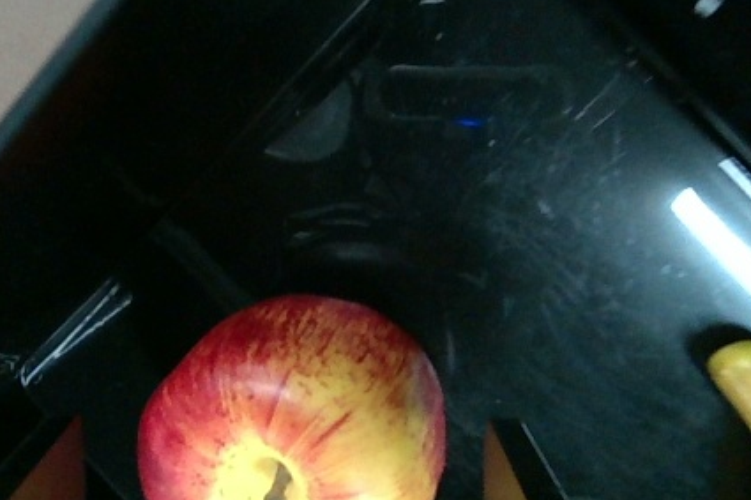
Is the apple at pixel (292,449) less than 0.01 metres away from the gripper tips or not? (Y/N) N
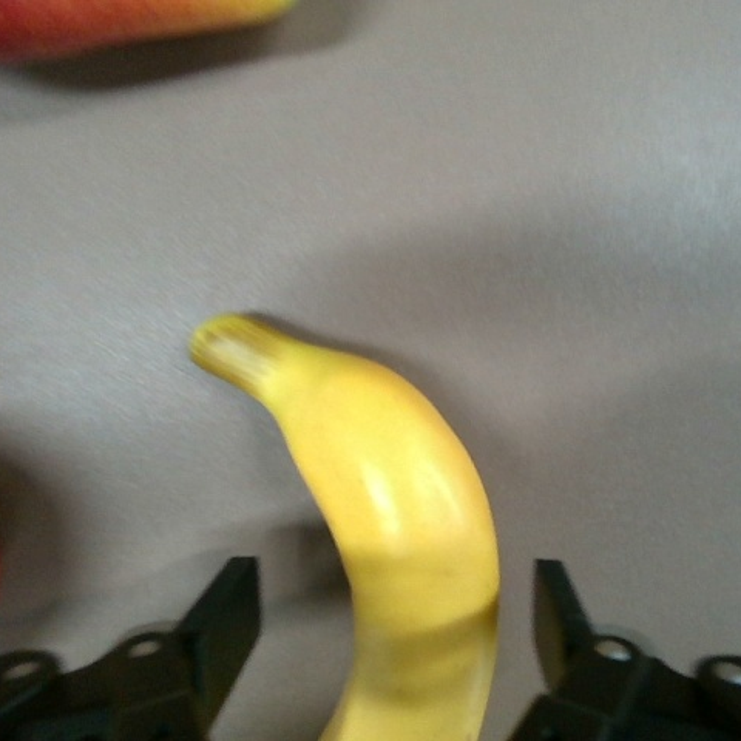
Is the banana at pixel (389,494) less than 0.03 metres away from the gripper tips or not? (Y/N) N
